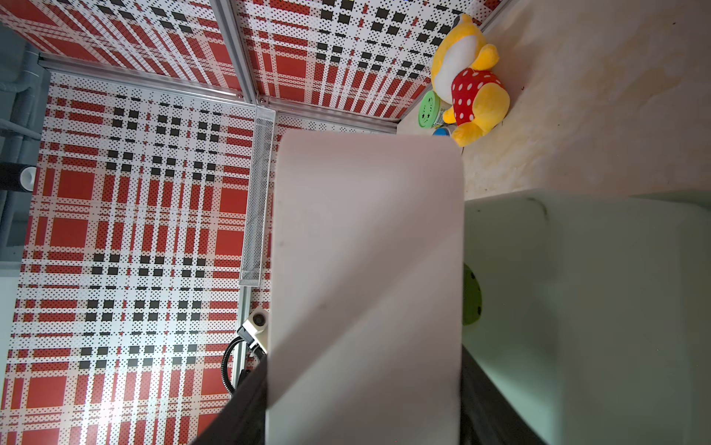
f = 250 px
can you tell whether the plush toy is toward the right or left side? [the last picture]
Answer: right
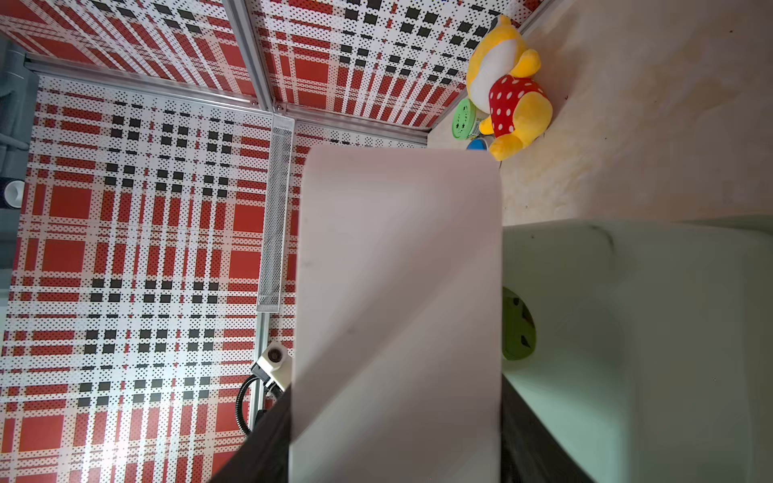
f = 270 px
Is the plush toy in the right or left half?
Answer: right
